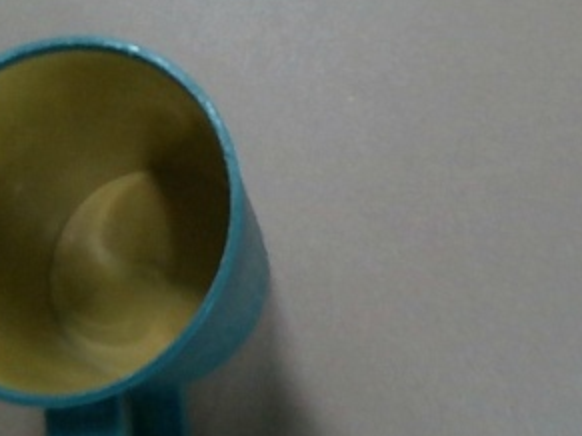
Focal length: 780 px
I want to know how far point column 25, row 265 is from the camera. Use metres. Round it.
0.24 metres
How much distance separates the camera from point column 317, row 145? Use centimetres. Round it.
27 centimetres
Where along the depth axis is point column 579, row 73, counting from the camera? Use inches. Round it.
10 inches
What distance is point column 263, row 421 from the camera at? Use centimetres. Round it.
25 centimetres
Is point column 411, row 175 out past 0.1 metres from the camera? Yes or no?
yes
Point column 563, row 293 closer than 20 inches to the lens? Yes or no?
yes
